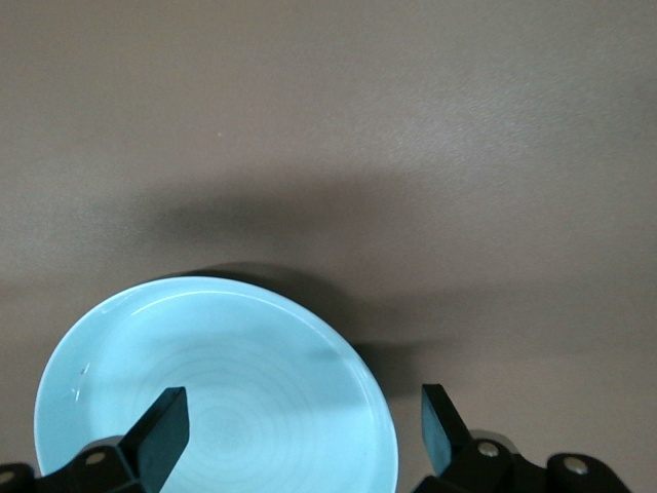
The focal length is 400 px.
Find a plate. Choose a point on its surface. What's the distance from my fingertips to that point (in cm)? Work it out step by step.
Where the fingertips would meet: pixel (304, 392), depth ≈ 16.4 cm
Plate: pixel (291, 415), depth ≈ 21.0 cm
Ahead = object depth - fingertip depth = 21.0 - 16.4 = 4.6 cm
Right of the fingertips ≈ -1.0 cm
Down from the fingertips ≈ 2.9 cm
Straight-line distance = sqrt(ahead^2 + right^2 + down^2) = sqrt(4.6^2 + (-1.0)^2 + 2.9^2) = 5.5 cm
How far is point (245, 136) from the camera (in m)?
0.186
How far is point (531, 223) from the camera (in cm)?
18.2
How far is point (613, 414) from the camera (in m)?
0.195
